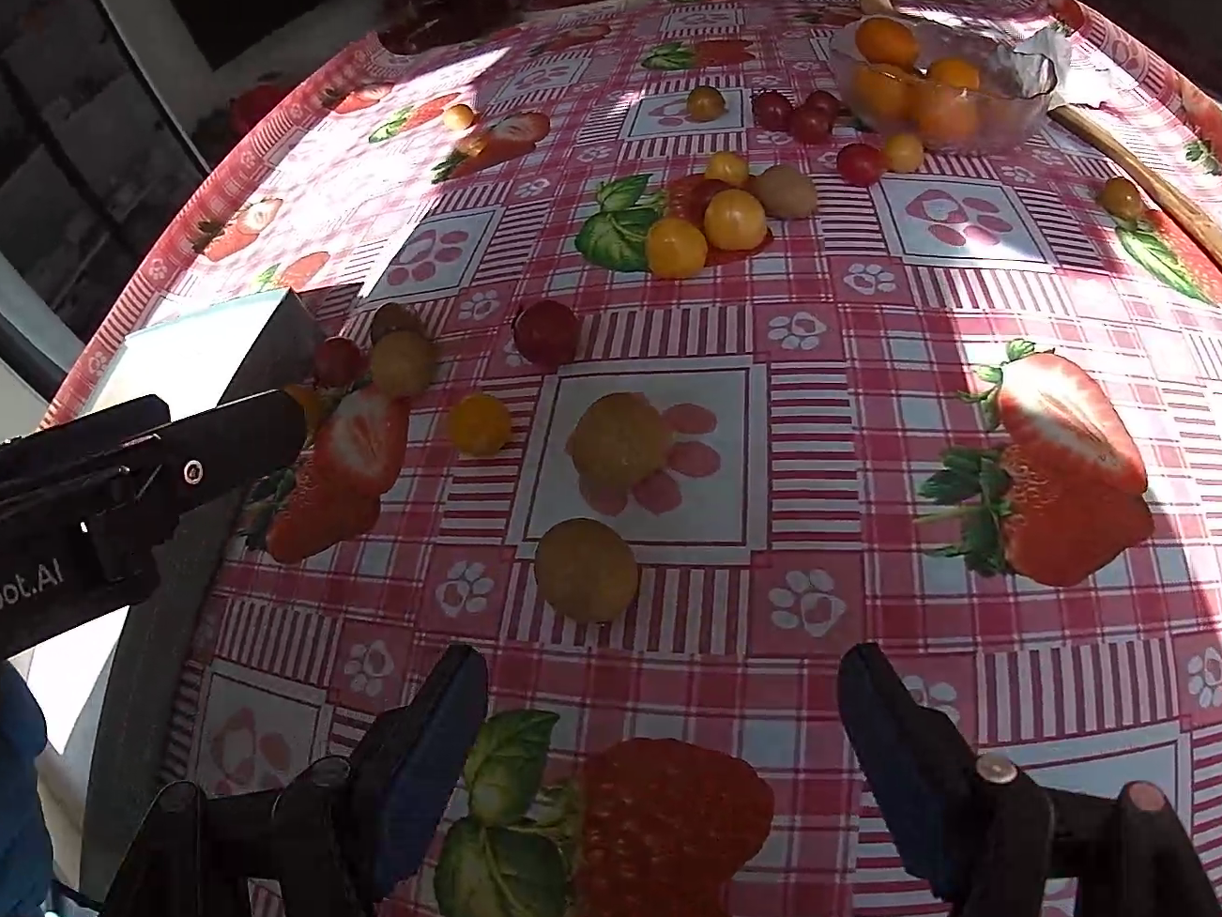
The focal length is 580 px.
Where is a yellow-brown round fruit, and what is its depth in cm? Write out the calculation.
Position in the image: (583, 565)
Edge pixels: (546, 532), (624, 610)
Span in pixels = √((624 − 546)² + (610 − 532)²) = 110 px
Actual span ≈ 2.7 cm
Depth = focal length × actual span / span in pixels = 580 × 2.7 / 110 = 14.2 cm
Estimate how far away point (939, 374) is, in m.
0.168
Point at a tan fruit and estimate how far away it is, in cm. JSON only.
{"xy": [405, 357], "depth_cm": 19.1}
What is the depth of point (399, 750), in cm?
7.6
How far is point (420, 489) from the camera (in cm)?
18.4
